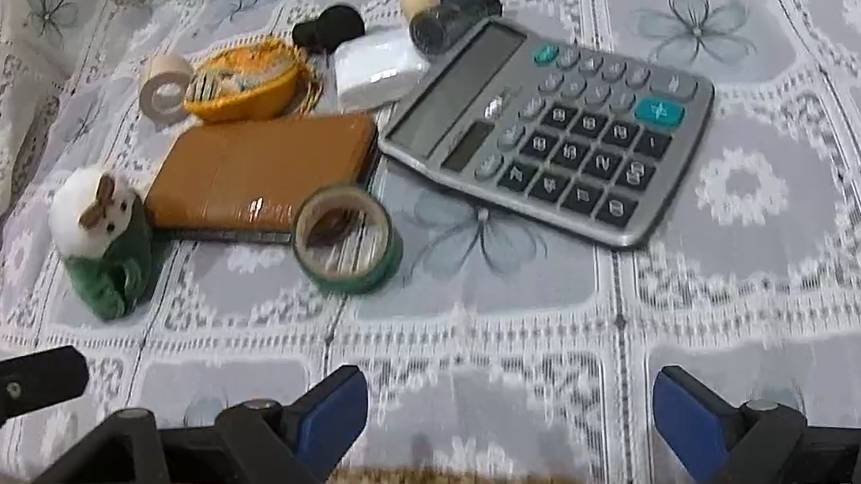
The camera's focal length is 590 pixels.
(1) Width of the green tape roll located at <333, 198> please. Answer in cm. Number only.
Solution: 4.6
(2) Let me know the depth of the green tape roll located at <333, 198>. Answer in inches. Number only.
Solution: 10.4
